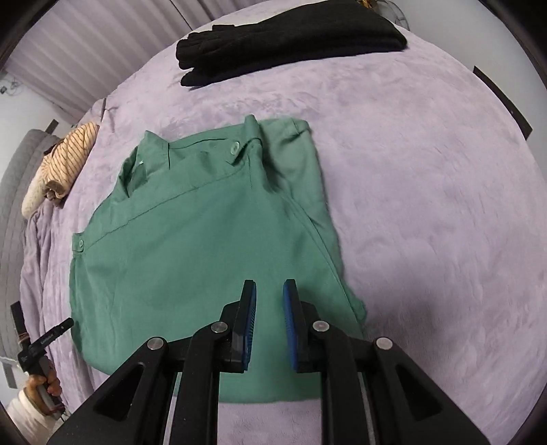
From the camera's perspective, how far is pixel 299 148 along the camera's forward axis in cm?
19.3

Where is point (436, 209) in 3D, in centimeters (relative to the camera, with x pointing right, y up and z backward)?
(13.5, 1.8, -12.7)

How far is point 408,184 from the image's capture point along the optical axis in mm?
143

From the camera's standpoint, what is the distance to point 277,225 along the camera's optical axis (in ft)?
0.601

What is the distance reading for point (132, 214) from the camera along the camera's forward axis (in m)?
0.264

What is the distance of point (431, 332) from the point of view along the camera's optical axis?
106mm

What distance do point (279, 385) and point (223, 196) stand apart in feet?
0.621

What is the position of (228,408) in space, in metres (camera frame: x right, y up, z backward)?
(-0.037, -0.166, -0.144)

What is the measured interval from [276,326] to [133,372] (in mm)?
123

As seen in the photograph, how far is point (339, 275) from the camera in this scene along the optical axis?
0.482 ft

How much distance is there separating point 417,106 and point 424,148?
0.061 m

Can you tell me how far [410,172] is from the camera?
5.66 inches

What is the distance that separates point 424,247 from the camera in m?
0.126

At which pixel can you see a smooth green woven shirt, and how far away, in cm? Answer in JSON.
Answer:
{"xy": [191, 246], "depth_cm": 21.2}

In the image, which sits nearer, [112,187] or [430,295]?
[430,295]

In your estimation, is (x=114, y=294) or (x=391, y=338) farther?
(x=114, y=294)

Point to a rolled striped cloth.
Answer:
[68,157]

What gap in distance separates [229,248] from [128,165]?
27.7 centimetres

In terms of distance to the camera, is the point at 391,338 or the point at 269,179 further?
the point at 269,179
